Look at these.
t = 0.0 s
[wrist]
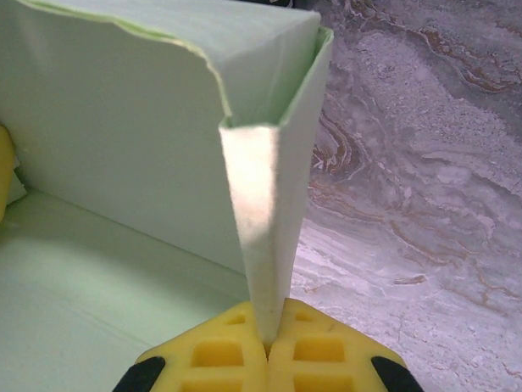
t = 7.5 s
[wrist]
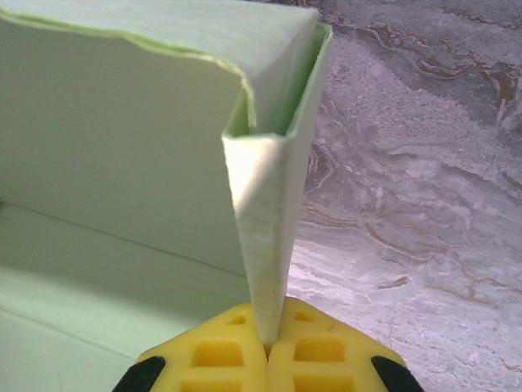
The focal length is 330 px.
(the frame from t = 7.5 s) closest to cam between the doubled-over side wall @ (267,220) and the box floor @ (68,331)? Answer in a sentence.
Of the doubled-over side wall @ (267,220) and the box floor @ (68,331), the lower depth value goes to the doubled-over side wall.
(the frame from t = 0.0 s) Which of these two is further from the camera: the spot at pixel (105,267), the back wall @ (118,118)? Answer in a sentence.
Between the spot at pixel (105,267) and the back wall @ (118,118), the greater distance from the camera belongs to the spot at pixel (105,267).
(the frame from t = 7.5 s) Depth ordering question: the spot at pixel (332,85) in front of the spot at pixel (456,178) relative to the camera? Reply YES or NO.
NO
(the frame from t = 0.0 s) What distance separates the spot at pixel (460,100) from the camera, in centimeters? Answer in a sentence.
The distance from the camera to the spot at pixel (460,100) is 27.3cm.
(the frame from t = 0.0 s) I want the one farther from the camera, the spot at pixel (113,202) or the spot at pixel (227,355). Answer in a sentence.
From the camera's viewpoint, the farther of the spot at pixel (113,202) and the spot at pixel (227,355) is the spot at pixel (113,202).
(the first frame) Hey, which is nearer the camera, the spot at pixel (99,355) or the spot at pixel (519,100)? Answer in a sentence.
From the camera's viewpoint, the closer of the spot at pixel (99,355) and the spot at pixel (519,100) is the spot at pixel (99,355).
